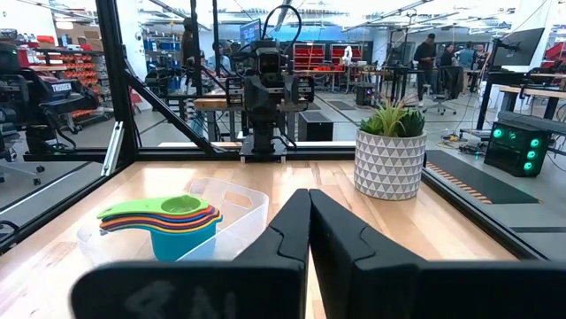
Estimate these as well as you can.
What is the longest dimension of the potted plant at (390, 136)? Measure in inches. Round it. 7 in
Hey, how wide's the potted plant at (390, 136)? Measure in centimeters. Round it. 12 cm
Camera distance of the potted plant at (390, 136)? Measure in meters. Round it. 0.52 m
